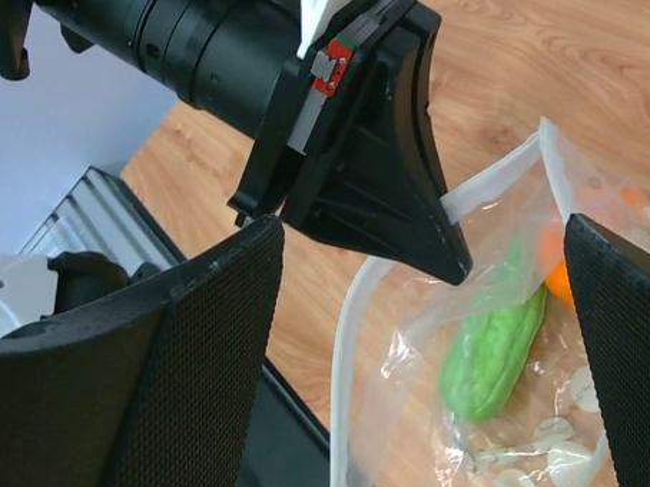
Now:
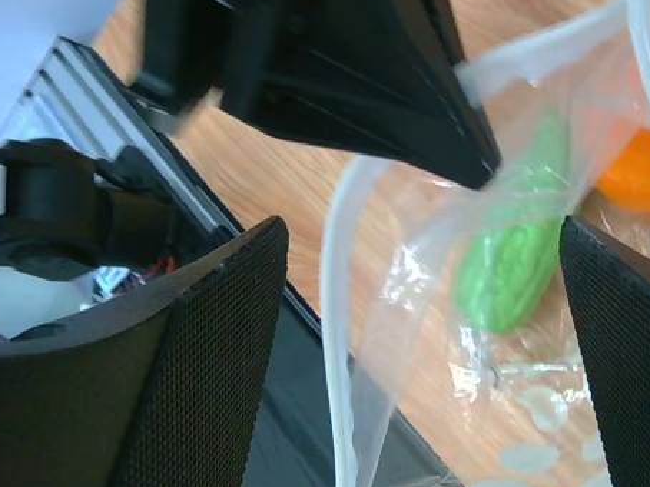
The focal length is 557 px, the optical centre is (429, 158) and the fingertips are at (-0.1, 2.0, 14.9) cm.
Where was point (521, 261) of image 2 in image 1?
[494, 355]
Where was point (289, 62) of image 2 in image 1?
[330, 190]
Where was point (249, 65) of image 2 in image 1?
[307, 191]
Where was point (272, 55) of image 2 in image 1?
[322, 185]
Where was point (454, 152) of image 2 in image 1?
[438, 255]
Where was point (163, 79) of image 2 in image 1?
[254, 198]
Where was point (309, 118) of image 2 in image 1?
[340, 228]
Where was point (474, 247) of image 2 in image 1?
[455, 344]
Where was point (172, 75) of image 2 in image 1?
[261, 195]
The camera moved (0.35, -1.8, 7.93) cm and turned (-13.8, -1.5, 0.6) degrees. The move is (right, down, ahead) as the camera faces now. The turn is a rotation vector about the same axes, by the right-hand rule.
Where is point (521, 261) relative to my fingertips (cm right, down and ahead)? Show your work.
In image 1: (494, 355)
Lens distortion: small
With the camera's turn undone = (494, 355) rotated by (13.8, 1.5, -0.6) degrees = (506, 213)
Shift in y = 213 − 261 = -48 px
Pixels from centre = 213 − 158 = 55 px
Depth = (focal length × move down − pixels from centre × move ahead) ÷ shift = (557 × (-1.8) − 55 × 7.93) ÷ (-48) = (-1002.6 − 436.15) ÷ (-48) = -1438.75 ÷ (-48) = 30.0 cm
Right of the camera = (x − centre x) × depth ÷ focal length = (521 − 429) × 30.0 ÷ 557 = 5.0 cm
Down from the camera = (y − centre y) × depth ÷ focal length = (261 − 158) × 30.0 ÷ 557 = 5.5 cm
Offset = (right, down, depth) − fingertips = (5.0, 5.5, 30.0) − (-0.1, 2.0, 14.9) = (5.1, 3.5, 15.1) cm
Is that point where the fingertips would close? no
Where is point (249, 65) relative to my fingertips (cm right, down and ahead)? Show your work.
In image 1: (307, 191)
Lens distortion: small
With the camera's turn undone = (307, 191) rotated by (13.8, 1.5, -0.6) degrees = (320, 57)
Shift in x = 320 − 249 = 71 px
Pixels from centre = 320 − 429 = -109 px
Depth = (focal length × move right − pixels from centre × move ahead) ÷ shift = (557 × 0.35 − (-109) × 7.93) ÷ 71 = (194.95 − (-864.37)) ÷ 71 = 1059.32 ÷ 71 = 14.9 cm
Right of the camera = (x − centre x) × depth ÷ focal length = (249 − 429) × 14.9 ÷ 557 = -4.8 cm
Down from the camera = (y − centre y) × depth ÷ focal length = (65 − 158) × 14.9 ÷ 557 = -2.5 cm
Offset = (right, down, depth) − fingertips = (-4.8, -2.5, 14.9) − (-0.1, 2.0, 14.9) = (-4.7, -4.5, 0.0) cm
Is that point where the fingertips would close? no
